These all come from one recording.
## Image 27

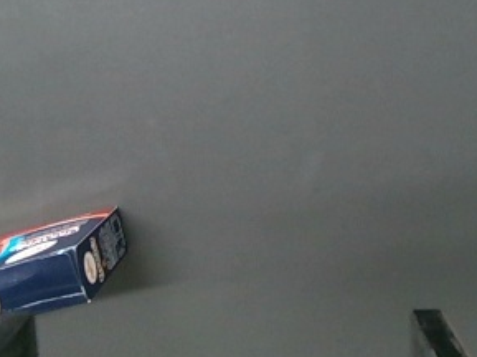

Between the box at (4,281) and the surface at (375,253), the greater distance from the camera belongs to the surface at (375,253).
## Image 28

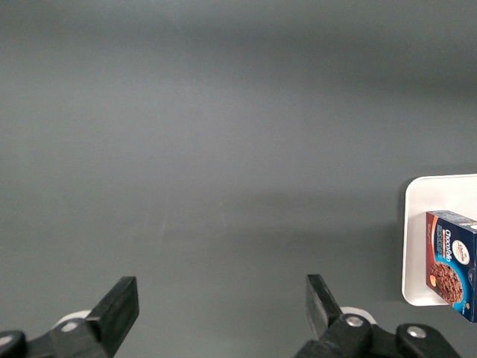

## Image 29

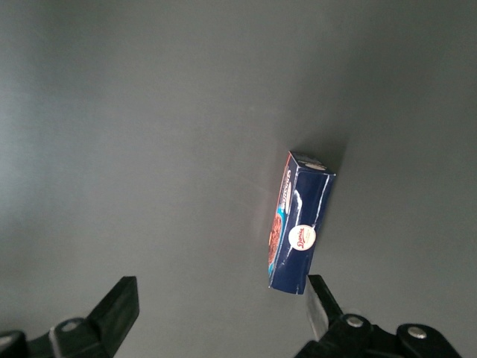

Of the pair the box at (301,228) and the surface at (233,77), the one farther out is the surface at (233,77).
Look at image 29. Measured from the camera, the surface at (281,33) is 37.5 centimeters away.
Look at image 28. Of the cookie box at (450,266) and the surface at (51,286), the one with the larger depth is the surface at (51,286).
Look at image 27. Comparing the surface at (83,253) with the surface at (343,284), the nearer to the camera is the surface at (83,253).
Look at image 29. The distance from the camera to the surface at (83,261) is 48.2 centimeters.
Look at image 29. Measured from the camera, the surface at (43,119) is 42.7 centimeters away.
